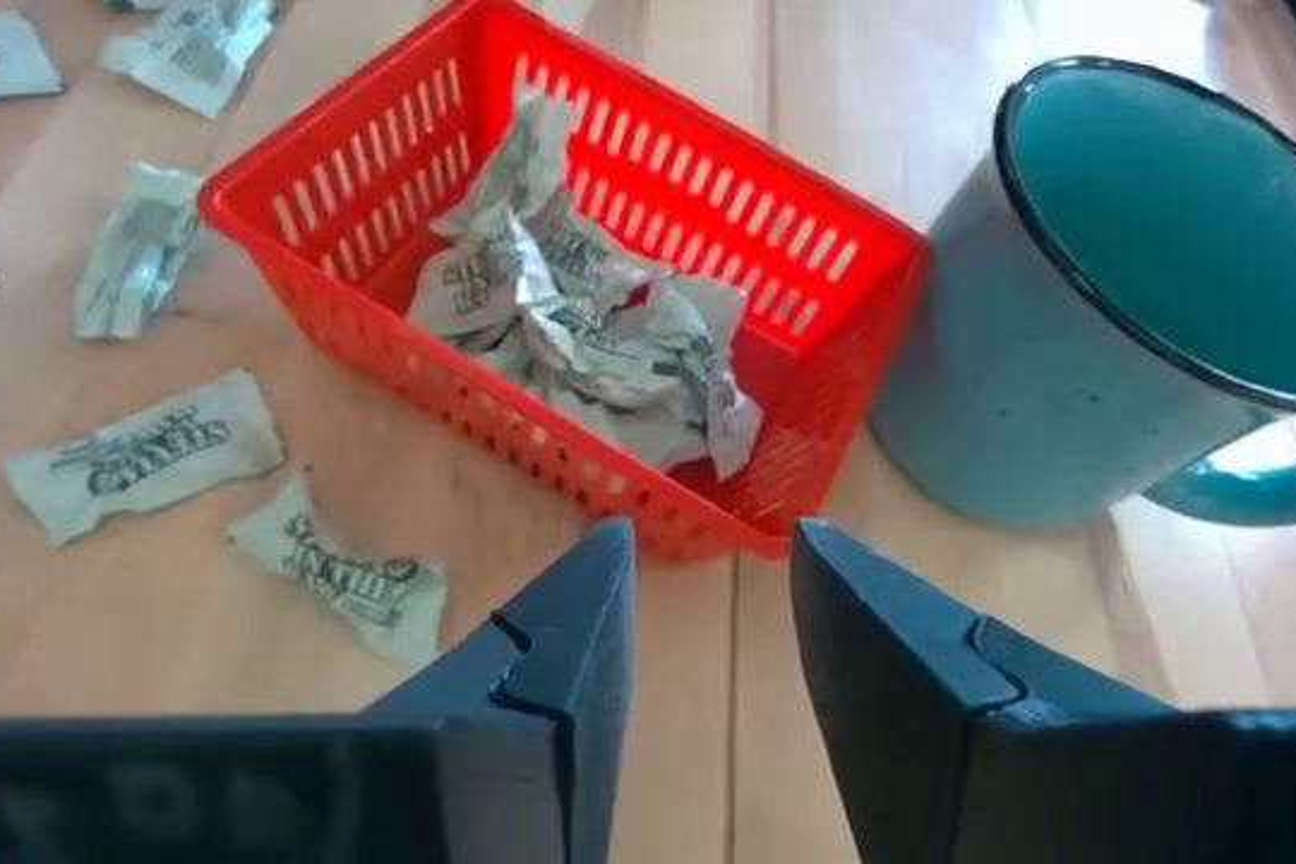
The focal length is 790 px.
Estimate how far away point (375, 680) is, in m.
0.184
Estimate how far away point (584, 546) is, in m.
0.096
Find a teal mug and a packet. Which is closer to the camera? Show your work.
Teal mug: pixel (1170, 301), depth ≈ 23.8 cm
Packet: pixel (198, 442), depth ≈ 19.3 cm
Comparison: 19.3 < 23.8
Closer to the camera: packet
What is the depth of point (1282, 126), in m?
0.419
